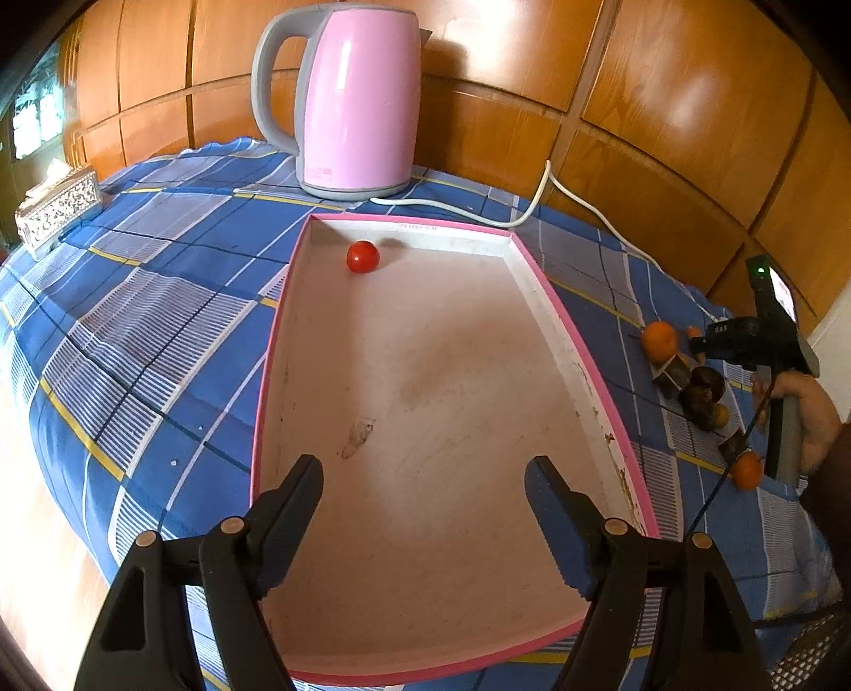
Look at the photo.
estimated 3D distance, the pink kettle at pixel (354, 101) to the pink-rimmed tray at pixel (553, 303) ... 279 mm
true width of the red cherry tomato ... 25 mm
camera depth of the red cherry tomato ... 230 mm
